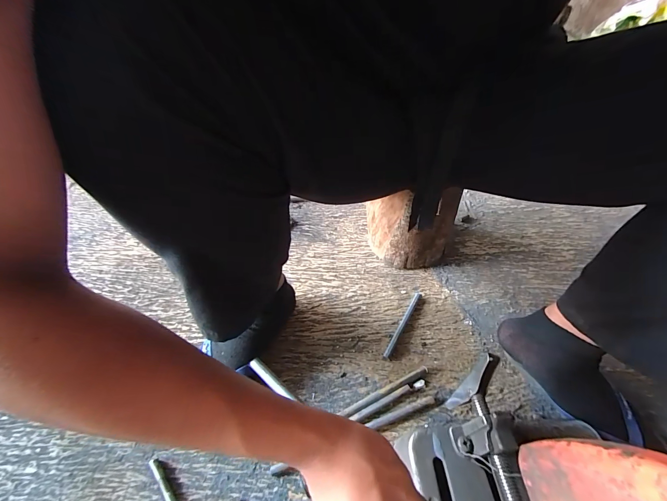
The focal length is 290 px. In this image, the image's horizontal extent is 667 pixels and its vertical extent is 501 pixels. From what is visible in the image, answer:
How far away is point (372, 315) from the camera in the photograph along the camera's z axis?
1.796 ft

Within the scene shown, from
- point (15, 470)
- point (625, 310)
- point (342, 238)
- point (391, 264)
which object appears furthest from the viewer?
point (342, 238)

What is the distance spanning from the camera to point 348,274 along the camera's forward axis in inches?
23.94

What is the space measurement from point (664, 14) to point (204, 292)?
220.4cm

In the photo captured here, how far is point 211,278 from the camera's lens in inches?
10.98

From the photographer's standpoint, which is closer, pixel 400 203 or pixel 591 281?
pixel 591 281

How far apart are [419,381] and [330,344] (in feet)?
0.516

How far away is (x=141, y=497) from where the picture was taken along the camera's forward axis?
0.356 meters

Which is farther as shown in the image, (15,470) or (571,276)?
(571,276)

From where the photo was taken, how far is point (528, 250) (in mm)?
672

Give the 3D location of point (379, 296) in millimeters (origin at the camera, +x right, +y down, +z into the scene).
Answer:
(93, 92, 578)

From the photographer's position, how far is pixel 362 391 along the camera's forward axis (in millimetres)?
453

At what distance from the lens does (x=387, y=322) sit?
1.765ft

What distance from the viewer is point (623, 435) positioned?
0.385 meters

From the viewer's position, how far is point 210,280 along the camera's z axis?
0.279m

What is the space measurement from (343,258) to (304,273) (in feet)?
0.316

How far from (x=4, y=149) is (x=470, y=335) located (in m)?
0.596

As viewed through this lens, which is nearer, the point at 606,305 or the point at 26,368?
the point at 26,368

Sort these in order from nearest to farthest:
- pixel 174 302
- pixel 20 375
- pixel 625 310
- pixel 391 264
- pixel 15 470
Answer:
pixel 20 375 < pixel 625 310 < pixel 15 470 < pixel 174 302 < pixel 391 264

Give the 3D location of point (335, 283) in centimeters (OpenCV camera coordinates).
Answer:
(0.4, 6.8, 59.2)

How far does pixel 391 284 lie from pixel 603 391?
345 millimetres

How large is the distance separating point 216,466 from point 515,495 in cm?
35.4

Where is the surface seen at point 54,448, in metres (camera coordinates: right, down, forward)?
(-0.370, 0.262, 0.382)
